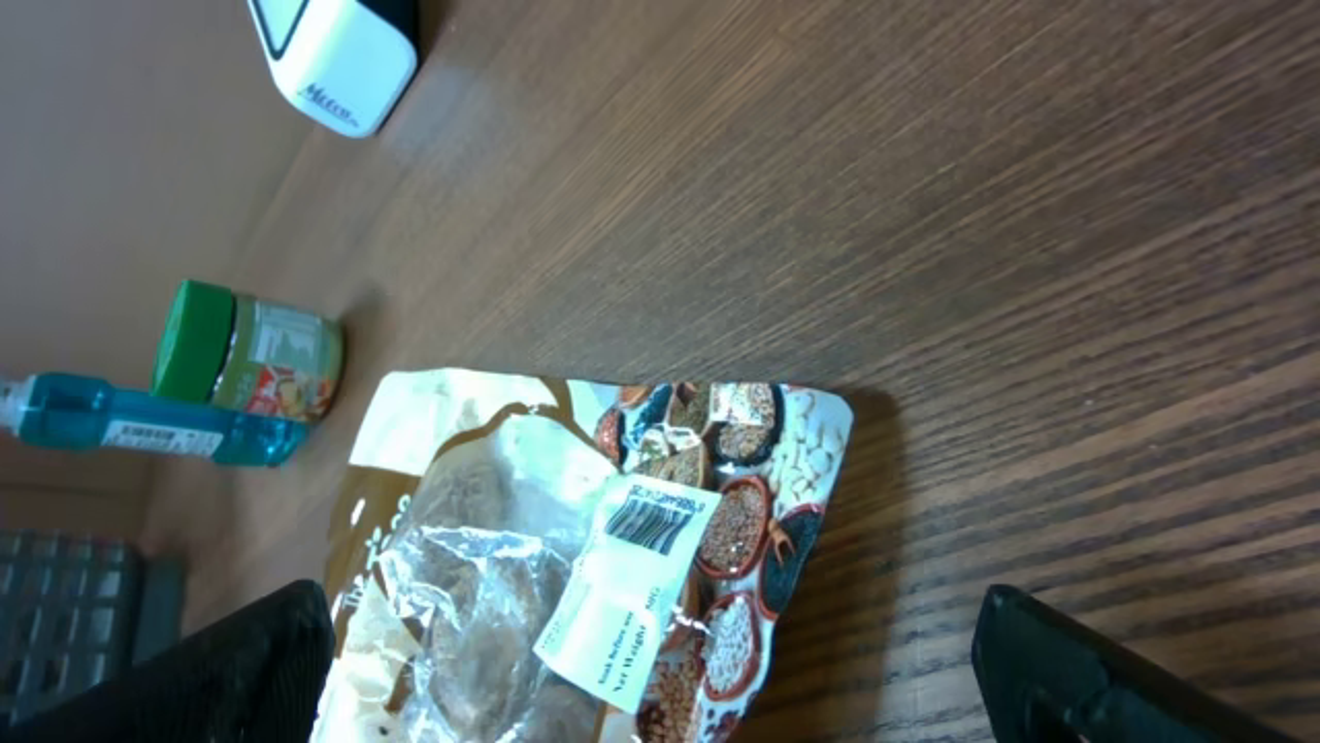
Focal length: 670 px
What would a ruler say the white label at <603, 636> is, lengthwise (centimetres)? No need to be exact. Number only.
5
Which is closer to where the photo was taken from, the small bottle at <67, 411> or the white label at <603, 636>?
white label
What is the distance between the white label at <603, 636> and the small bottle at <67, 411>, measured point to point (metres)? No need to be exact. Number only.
0.38
